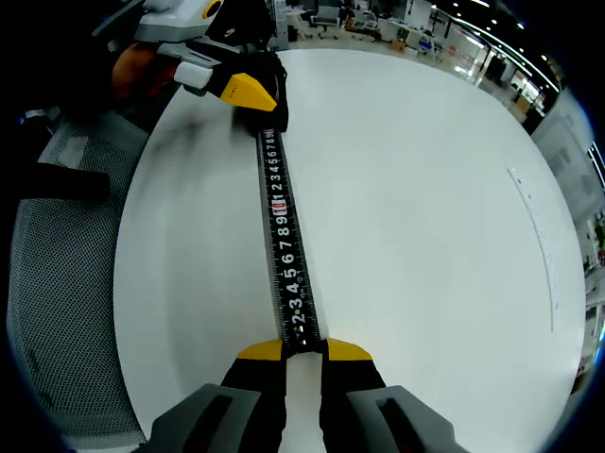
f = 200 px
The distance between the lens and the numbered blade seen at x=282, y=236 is 13cm.
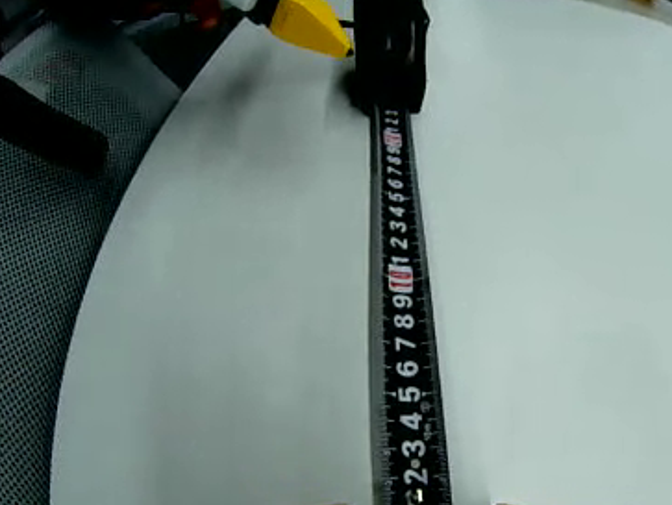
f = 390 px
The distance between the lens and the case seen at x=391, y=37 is 23cm.
